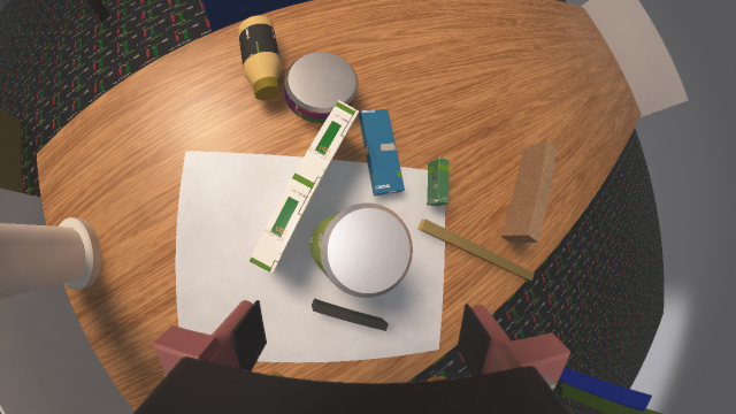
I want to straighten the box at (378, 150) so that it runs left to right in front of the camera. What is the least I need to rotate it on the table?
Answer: 79°.
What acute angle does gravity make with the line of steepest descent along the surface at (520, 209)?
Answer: 0°.
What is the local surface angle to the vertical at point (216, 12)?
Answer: 0°.
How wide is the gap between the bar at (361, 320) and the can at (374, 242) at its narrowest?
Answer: 1.3 inches.
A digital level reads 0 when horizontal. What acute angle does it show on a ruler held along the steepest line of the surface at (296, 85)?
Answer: 1°.
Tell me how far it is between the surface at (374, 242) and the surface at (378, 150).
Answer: 6.0 inches.
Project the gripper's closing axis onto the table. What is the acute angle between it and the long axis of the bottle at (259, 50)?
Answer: 71°.
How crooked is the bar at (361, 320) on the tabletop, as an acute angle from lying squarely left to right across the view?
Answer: 20°.
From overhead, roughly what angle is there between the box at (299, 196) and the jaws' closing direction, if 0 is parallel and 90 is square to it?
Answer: 65°.
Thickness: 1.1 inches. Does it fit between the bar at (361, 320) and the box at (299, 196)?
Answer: Yes.
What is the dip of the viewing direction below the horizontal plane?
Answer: 73°.
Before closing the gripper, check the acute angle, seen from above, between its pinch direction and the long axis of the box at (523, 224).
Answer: 64°.
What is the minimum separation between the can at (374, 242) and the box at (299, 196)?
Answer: 0.7 inches.
